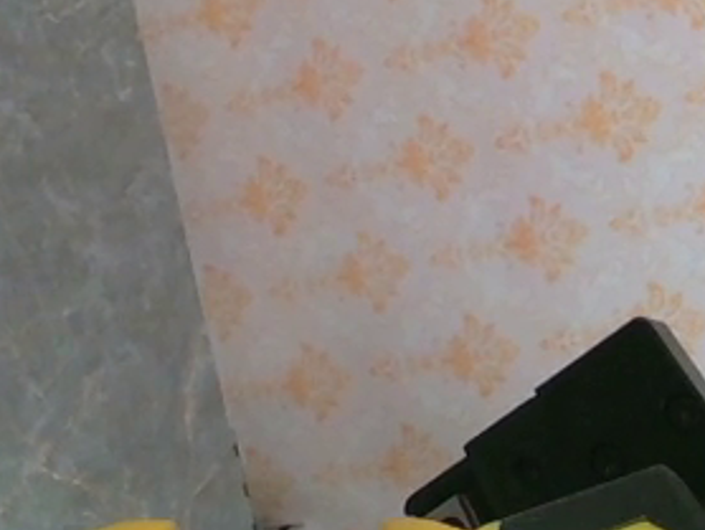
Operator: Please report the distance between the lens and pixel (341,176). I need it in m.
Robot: 0.719 m
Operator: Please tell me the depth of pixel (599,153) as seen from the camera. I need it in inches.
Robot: 26.4 in
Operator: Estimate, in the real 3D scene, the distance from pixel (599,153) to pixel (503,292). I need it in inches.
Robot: 4.5 in
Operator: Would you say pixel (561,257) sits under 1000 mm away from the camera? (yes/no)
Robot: yes
